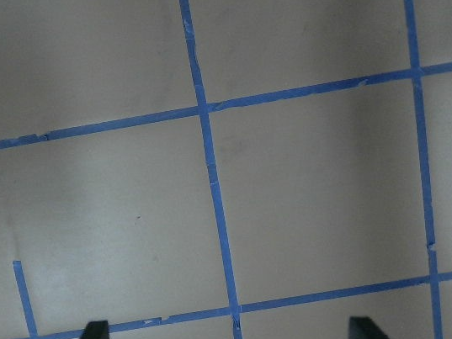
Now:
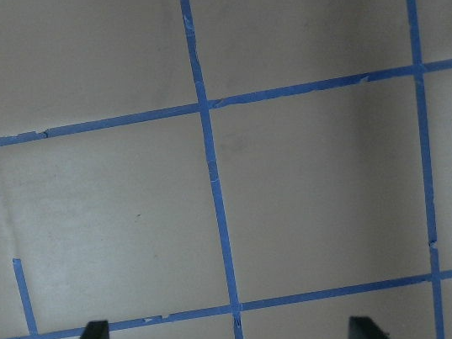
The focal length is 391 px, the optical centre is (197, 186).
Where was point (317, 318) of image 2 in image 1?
[316, 320]
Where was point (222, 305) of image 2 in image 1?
[222, 307]
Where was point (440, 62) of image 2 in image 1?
[438, 66]
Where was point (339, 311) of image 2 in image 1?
[339, 313]
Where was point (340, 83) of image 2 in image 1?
[339, 86]
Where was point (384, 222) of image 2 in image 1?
[382, 224]
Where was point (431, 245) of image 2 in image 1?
[429, 247]
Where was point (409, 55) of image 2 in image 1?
[407, 58]
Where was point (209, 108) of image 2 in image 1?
[208, 111]
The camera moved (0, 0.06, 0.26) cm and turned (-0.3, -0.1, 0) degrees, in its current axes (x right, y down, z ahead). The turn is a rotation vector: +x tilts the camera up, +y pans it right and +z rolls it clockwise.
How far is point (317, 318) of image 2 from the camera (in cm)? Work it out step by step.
Same point in image 1: (316, 320)
Lens distortion: small
With the camera's turn undone = (316, 320) rotated by (0.3, 0.1, 0) degrees = (317, 318)
Shift in x = 317 − 317 = 0 px, too small to triangulate
Depth ≈ 47.0 cm
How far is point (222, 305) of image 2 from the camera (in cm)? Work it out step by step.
Same point in image 1: (222, 307)
Lens distortion: small
With the camera's turn undone = (222, 307) rotated by (0.3, 0.1, 0) degrees = (223, 305)
Shift in x = 223 − 222 = 1 px, too small to triangulate
Depth ≈ 46.9 cm
